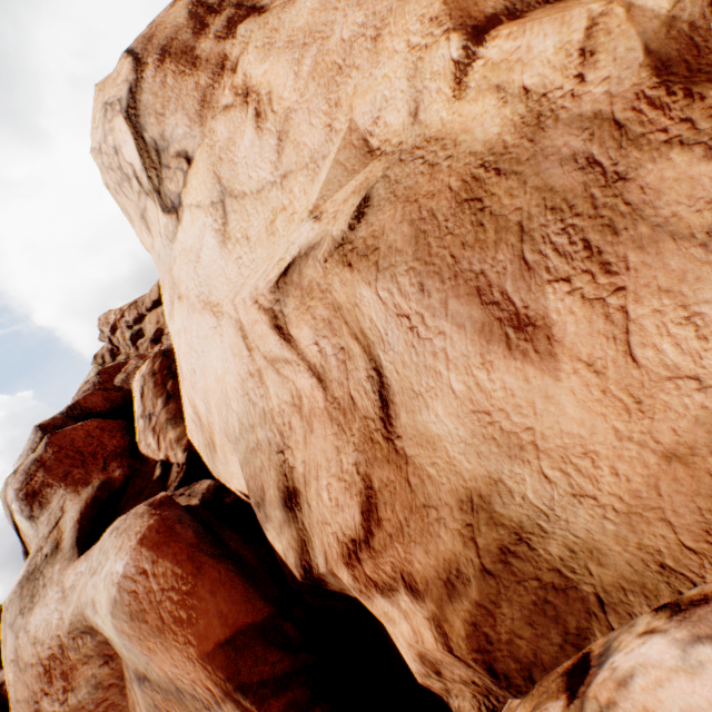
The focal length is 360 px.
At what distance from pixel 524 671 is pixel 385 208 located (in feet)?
12.4

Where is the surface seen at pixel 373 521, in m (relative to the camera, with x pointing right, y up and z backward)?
(0.15, -1.48, -3.20)

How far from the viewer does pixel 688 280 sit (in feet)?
6.58

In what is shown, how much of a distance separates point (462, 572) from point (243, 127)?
6269 millimetres

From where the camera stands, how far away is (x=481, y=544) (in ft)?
9.18

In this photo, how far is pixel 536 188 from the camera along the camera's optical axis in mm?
2535

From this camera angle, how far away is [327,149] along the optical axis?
167 inches

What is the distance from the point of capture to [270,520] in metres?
4.15

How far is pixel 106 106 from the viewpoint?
7.55m

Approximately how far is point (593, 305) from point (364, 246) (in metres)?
1.75

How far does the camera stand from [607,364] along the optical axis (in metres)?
2.18

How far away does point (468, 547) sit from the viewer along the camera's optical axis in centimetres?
283

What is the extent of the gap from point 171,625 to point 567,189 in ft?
18.2

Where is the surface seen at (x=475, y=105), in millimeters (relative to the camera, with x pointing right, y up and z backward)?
(1041, 2184, -3100)

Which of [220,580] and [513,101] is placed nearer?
[513,101]

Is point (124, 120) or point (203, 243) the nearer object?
point (203, 243)

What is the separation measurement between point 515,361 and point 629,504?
1111 millimetres

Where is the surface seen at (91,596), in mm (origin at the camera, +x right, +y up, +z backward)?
(-3456, -3150, -4656)

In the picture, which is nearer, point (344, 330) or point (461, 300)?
point (461, 300)

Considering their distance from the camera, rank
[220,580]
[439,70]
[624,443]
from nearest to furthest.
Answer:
[624,443], [439,70], [220,580]

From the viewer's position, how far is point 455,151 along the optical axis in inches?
119

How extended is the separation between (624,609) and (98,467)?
1053cm

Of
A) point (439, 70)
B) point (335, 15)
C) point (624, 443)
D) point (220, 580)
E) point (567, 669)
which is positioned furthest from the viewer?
point (335, 15)
